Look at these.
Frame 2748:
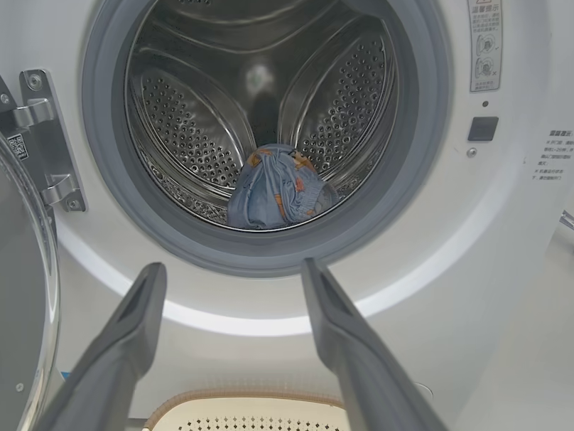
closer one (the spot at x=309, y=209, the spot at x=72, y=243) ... the spot at x=72, y=243
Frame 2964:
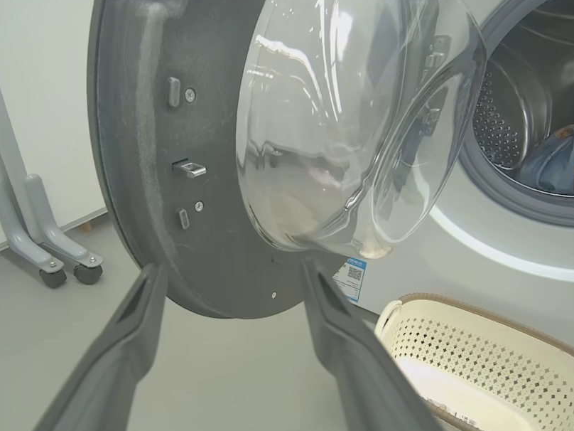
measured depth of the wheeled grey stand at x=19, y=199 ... 75.5cm
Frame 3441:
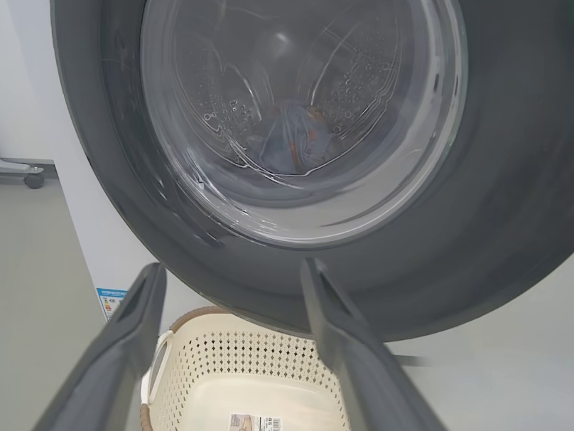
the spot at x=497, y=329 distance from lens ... 75.1cm
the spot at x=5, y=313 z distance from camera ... 60.4cm
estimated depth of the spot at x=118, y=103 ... 37.8cm
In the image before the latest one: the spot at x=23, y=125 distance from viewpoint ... 75.2cm
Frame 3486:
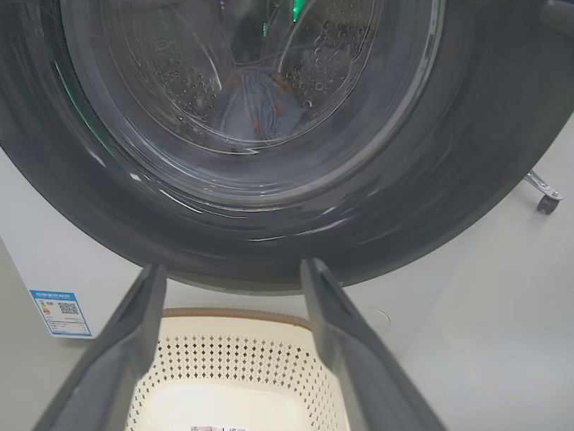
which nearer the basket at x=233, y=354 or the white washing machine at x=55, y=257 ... the white washing machine
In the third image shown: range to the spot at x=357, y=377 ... 7.2cm
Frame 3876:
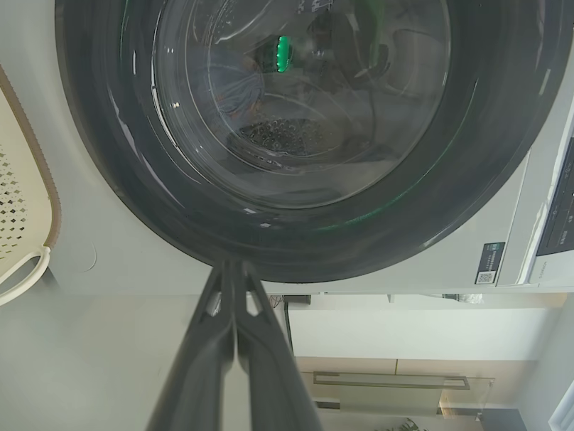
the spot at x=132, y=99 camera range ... 37.3cm
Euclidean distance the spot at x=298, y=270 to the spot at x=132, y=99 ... 28.5cm
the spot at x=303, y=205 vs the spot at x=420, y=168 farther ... the spot at x=303, y=205
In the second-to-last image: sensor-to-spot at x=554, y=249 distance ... 95.7cm
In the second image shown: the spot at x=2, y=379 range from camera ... 50.7cm
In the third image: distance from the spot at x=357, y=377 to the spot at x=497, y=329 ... 81.3cm
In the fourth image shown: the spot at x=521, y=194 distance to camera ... 117.8cm
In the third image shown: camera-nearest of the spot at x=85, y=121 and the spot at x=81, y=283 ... the spot at x=85, y=121
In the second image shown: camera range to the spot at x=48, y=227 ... 79.6cm
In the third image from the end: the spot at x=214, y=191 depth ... 45.1cm
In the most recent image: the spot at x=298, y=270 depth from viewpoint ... 44.3cm
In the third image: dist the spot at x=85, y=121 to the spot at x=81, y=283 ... 48.1cm
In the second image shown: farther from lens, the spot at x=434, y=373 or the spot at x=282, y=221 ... the spot at x=434, y=373
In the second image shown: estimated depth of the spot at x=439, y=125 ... 34.7cm
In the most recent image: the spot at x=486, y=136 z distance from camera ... 35.9cm
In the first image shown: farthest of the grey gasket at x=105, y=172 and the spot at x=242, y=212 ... the spot at x=242, y=212
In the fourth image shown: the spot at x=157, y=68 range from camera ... 33.9cm
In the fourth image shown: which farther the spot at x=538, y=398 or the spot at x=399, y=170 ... the spot at x=538, y=398
